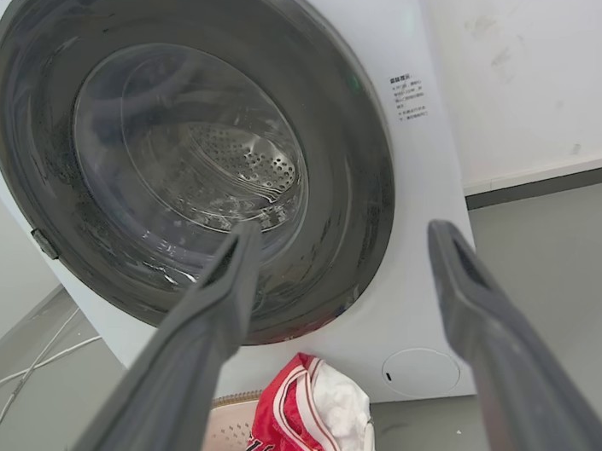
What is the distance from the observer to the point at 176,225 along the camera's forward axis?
625 mm

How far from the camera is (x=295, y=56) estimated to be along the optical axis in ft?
1.231

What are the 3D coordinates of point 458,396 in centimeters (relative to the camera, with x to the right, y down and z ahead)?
(25.1, 27.3, 66.3)

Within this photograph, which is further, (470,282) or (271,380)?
(271,380)

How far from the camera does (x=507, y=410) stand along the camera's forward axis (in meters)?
0.066

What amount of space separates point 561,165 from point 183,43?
3.072 feet

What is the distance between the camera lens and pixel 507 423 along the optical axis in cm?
6.5

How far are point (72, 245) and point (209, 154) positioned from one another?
0.738ft

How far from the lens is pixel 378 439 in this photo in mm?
658

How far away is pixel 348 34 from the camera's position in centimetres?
39.4

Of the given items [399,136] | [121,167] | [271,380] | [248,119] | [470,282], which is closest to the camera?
[470,282]

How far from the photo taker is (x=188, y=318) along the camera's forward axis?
0.082 m

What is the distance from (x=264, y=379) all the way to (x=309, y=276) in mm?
269

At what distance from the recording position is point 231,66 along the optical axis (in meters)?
0.436

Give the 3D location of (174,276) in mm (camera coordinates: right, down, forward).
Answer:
(-172, 69, 598)

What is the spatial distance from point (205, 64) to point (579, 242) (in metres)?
0.814

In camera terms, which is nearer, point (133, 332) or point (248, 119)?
point (248, 119)

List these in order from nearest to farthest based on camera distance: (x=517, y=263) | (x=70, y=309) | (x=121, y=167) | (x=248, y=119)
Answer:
1. (x=248, y=119)
2. (x=121, y=167)
3. (x=517, y=263)
4. (x=70, y=309)

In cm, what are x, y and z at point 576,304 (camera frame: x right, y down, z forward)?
(49.2, 14.2, 71.5)

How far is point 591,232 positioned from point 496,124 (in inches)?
12.69

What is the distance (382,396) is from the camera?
664mm

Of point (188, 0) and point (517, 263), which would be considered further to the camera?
point (517, 263)

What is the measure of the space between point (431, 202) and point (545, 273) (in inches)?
19.56
